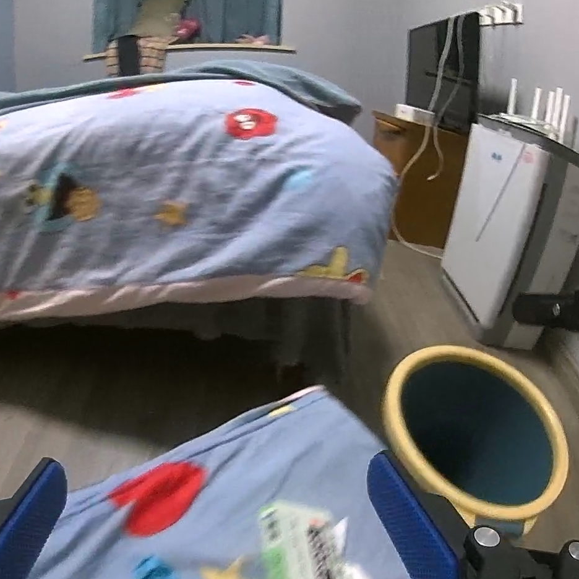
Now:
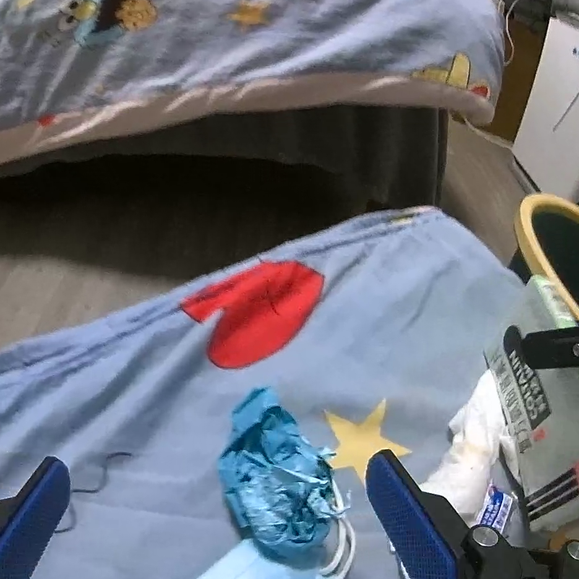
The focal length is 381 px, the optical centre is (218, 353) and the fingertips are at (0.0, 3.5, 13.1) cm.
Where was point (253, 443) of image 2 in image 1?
out of view
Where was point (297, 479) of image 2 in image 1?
out of view
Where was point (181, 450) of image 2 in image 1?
out of view
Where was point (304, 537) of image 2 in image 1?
out of view
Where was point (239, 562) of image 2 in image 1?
out of view
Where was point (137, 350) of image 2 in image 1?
[79, 528]
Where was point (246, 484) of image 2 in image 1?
out of view
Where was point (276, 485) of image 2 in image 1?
out of view
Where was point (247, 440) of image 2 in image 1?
out of view
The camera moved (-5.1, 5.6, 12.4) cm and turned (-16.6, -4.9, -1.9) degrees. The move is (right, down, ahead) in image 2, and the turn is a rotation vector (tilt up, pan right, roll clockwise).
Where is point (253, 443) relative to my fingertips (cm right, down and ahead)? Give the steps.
In image 1: out of view, so can't triangulate
Estimated depth ~ 16.2 cm
Right of the camera = (x - centre x) * depth / focal length = (253 - 218) * 16.2 / 381 = 1.5 cm
Down from the camera = (y - centre y) * depth / focal length = (443 - 353) * 16.2 / 381 = 3.8 cm
From the fingertips = (right, down, depth) - fingertips = (1.5, 3.8, 16.2) - (0.0, 3.5, 13.1) = (1.5, 0.3, 3.1) cm
Would the fingertips close on that exact spot? no
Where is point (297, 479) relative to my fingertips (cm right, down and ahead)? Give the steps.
In image 1: out of view, so can't triangulate
Estimated depth ~ 13.9 cm
Right of the camera ~ 3.0 cm
Down from the camera ~ 4.9 cm
From the fingertips = (right, down, depth) - fingertips = (3.0, 4.9, 13.9) - (0.0, 3.5, 13.1) = (3.0, 1.4, 0.8) cm
Would the fingertips close on that exact spot? maybe
